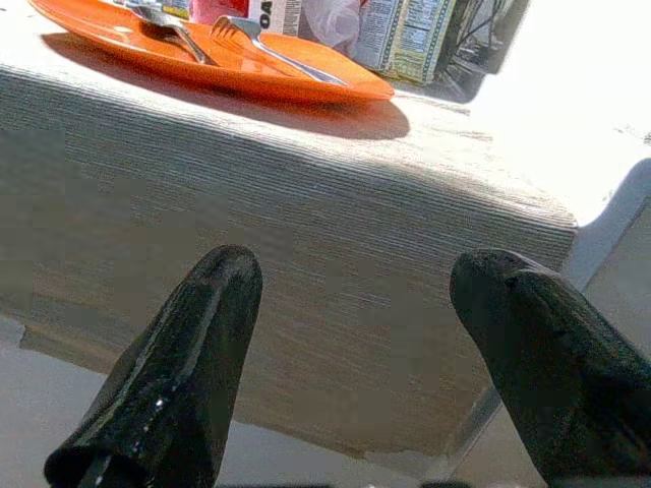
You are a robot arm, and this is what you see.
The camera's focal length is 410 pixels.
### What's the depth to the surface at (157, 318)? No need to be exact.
7 centimeters

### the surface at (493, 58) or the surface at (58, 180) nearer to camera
The surface at (58, 180)

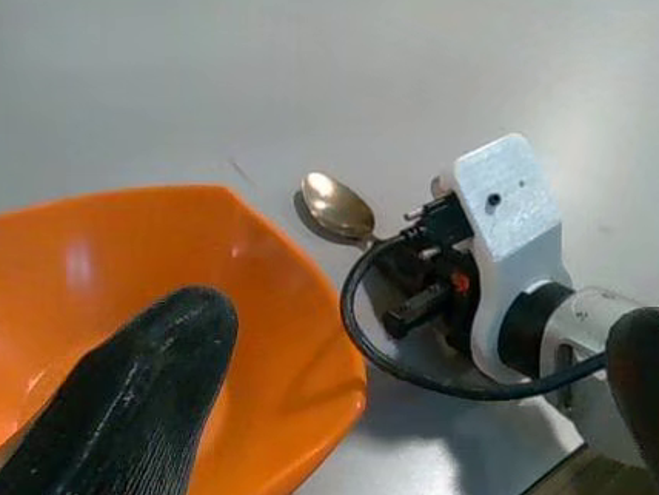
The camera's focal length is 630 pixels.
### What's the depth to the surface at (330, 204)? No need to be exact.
41 centimeters

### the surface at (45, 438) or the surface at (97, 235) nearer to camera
The surface at (45, 438)

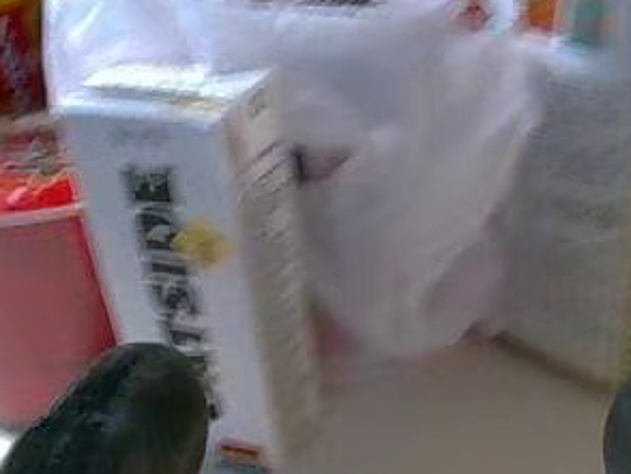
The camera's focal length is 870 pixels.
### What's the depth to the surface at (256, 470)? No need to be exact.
25 centimeters

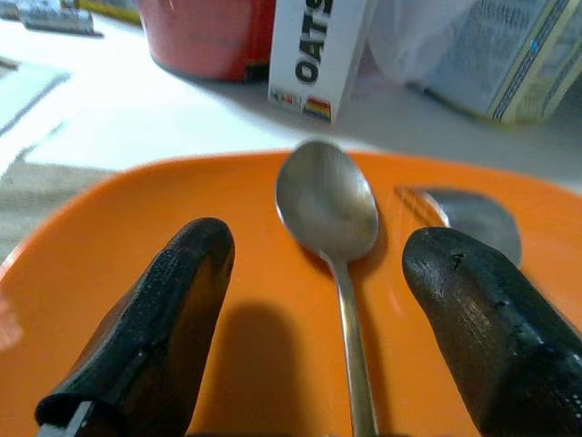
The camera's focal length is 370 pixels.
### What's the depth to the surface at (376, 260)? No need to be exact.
13 centimeters

